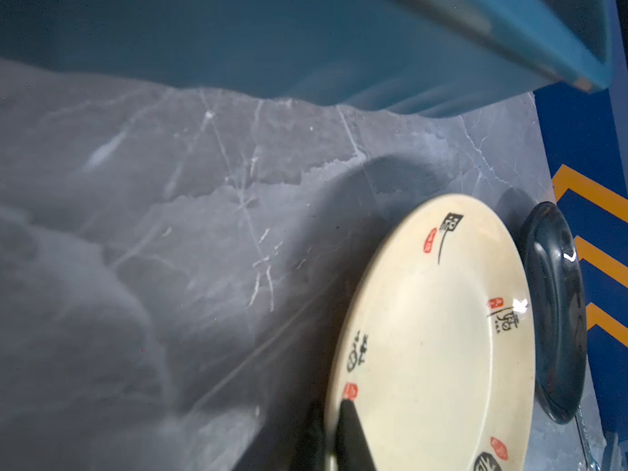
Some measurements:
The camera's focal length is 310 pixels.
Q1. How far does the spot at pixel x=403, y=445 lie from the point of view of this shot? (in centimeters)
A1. 11.9

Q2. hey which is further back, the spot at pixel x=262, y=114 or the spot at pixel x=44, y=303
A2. spot at pixel x=262, y=114

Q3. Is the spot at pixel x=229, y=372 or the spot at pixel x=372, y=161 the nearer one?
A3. spot at pixel x=229, y=372

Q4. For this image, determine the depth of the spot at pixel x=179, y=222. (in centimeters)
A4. 8.5

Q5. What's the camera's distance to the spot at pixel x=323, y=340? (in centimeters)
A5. 10.8

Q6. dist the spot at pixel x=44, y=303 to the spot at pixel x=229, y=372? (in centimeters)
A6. 4.5

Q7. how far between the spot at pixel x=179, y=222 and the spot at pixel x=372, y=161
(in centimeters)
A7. 8.4

